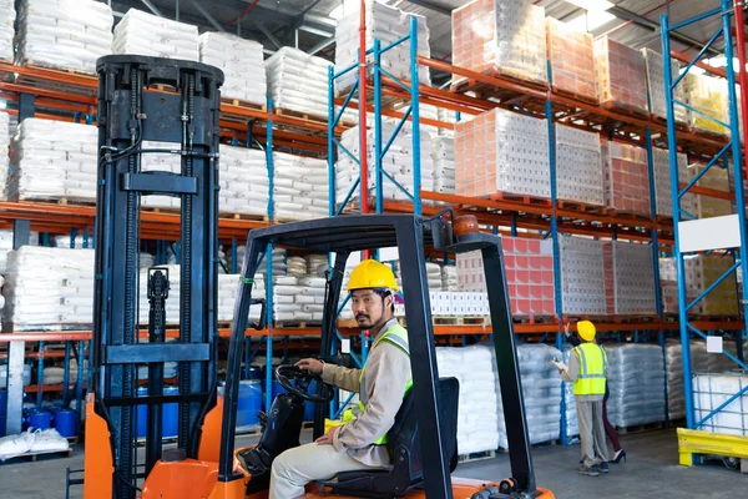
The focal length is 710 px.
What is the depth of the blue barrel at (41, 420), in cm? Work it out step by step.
Endpoints: (27, 419), (53, 419)
True size ≈ 34.5 cm
Size in pixels = 53 − 27 = 26 px
Distance from the camera = focal length × true size / size in pixels = 710 × 34.5 / 26 = 942.1 cm
